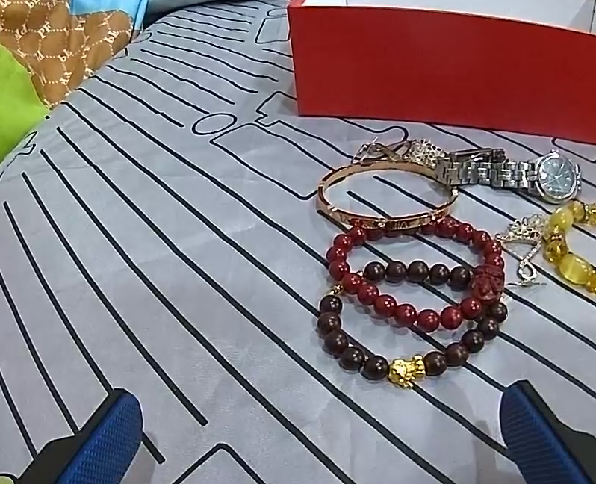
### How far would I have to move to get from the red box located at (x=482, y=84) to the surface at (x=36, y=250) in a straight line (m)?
Around 0.239 metres.

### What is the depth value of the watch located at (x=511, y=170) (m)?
It's about 0.195 metres away.

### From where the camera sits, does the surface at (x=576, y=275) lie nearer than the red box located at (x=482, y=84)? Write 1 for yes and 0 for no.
1

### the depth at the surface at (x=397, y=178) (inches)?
Close to 8.4 inches.

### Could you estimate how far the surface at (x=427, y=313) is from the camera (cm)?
Close to 15.0 centimetres.

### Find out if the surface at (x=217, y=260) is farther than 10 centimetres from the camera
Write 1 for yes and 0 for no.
1

